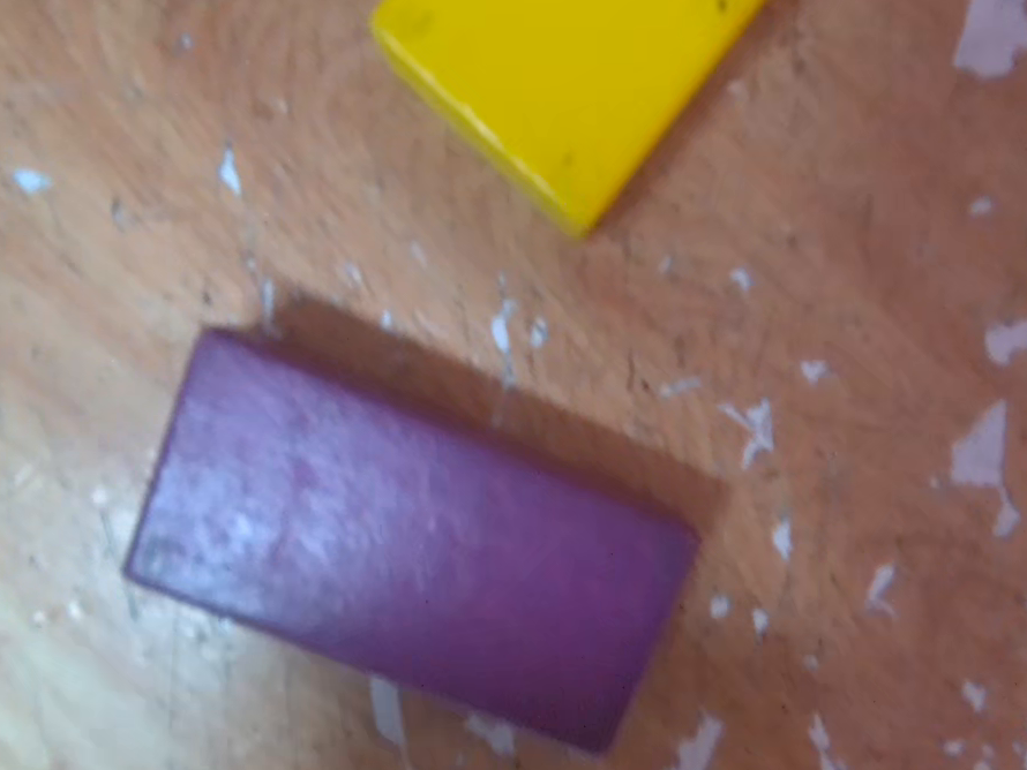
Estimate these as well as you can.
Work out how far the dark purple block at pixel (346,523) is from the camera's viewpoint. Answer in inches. 3.4 inches
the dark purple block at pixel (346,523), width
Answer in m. 0.028 meters
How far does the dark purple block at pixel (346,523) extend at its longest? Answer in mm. 59 millimeters
